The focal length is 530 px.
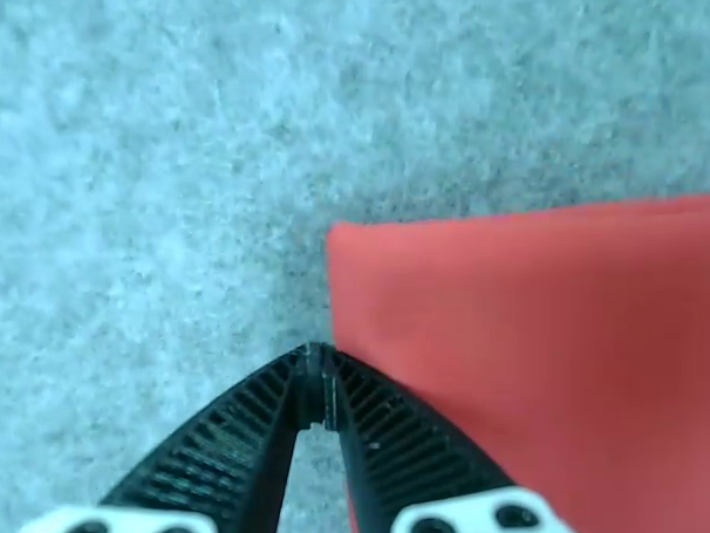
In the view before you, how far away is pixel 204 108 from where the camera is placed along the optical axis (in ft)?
0.347

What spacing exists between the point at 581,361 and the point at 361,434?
0.052m

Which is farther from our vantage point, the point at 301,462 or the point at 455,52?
the point at 301,462

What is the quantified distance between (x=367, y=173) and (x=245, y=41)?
3.5cm

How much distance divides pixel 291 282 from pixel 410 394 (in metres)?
0.034

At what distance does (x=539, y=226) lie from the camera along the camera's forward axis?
0.350ft

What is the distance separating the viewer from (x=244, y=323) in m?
0.118

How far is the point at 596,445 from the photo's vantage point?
0.121 meters

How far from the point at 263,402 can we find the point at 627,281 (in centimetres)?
7.6

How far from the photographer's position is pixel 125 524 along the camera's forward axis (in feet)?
0.240

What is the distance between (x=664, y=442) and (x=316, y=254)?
0.088 metres

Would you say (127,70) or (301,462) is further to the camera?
(301,462)

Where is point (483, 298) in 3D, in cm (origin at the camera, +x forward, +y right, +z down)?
(11.1, 2.7, 0.7)

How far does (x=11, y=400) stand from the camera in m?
0.123

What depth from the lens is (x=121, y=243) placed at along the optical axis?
0.113 m

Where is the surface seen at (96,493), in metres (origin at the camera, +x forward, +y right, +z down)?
(0.130, -0.063, 0.055)

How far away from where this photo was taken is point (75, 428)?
12.5 cm

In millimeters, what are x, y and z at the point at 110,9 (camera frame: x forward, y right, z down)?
(101, -47, -49)

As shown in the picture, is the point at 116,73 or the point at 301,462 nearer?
the point at 116,73

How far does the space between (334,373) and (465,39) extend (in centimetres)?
7.1

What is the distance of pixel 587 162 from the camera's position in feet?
0.357
